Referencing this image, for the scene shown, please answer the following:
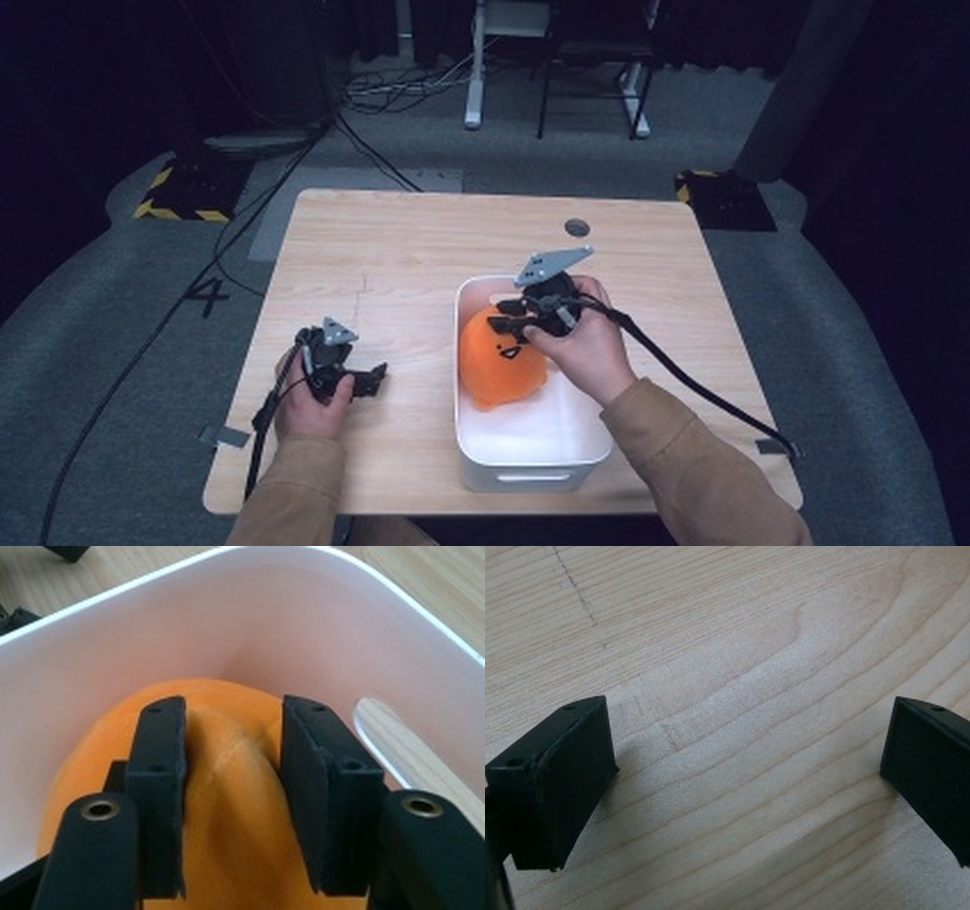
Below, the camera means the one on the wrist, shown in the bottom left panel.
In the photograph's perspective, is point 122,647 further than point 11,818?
No

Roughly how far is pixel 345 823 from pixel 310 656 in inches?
3.64

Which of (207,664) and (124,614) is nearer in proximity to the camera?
(124,614)

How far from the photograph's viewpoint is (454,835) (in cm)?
6.7

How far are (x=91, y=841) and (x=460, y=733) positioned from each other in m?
0.107

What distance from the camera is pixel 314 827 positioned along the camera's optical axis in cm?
8.2

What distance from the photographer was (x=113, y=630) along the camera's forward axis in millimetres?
127

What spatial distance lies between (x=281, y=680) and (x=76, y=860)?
0.131 metres

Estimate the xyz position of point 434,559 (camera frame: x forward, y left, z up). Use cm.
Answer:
(34.4, -14.0, 12.5)

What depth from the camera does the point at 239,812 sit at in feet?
0.294

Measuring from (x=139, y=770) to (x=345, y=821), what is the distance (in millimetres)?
34

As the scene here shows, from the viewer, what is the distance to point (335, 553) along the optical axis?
12.6 centimetres

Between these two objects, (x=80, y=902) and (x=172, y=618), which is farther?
(x=172, y=618)

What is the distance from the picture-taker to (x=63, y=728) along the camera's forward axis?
0.144 m

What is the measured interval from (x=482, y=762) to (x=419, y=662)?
3.1cm

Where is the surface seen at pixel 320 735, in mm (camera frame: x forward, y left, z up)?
(86, -14, -1)

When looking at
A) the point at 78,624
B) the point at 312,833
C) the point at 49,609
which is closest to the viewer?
the point at 312,833

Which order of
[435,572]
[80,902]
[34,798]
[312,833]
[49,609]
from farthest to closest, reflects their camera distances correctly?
[435,572]
[49,609]
[34,798]
[312,833]
[80,902]

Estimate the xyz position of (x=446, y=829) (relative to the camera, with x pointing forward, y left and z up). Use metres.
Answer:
(0.068, -0.028, -0.014)

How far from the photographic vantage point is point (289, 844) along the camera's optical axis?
0.092 metres

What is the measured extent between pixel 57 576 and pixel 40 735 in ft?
0.721

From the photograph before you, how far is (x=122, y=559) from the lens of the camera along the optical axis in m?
0.324

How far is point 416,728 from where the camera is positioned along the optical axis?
0.143 meters
